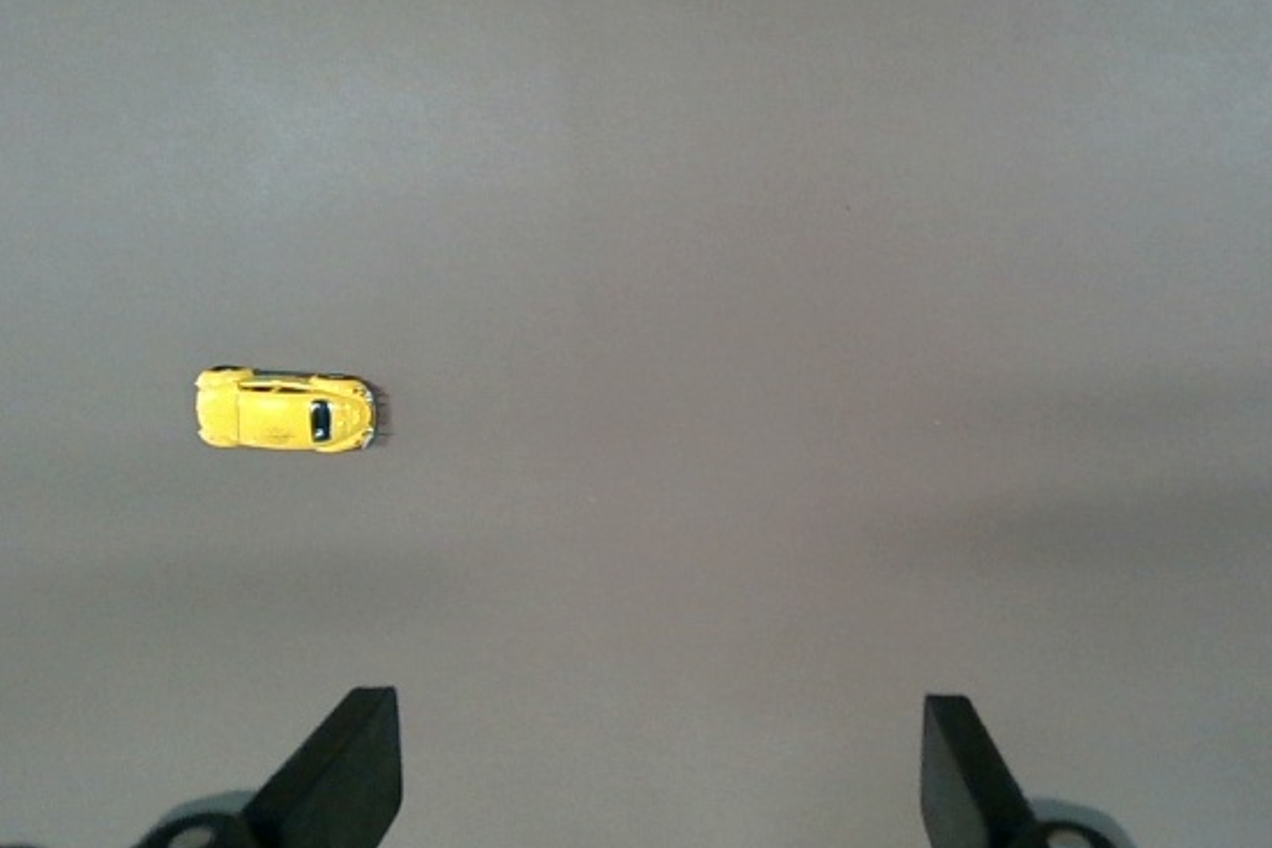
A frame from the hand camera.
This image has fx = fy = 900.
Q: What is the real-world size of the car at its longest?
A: 108 millimeters
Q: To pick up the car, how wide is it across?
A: 46 millimeters
